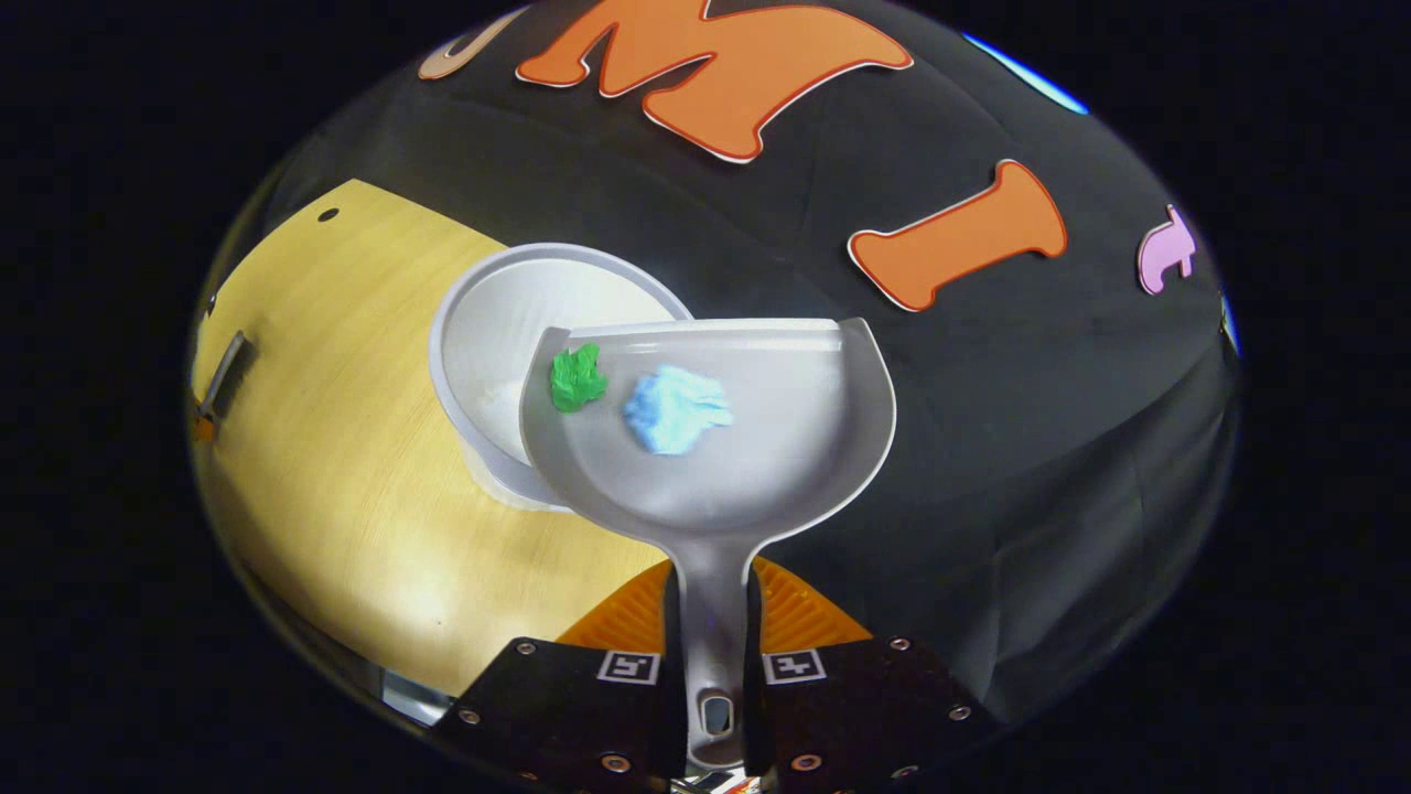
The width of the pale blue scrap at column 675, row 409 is 5 centimeters.
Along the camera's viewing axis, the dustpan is 16 centimeters out.
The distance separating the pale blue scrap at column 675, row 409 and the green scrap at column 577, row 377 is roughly 5 centimeters.
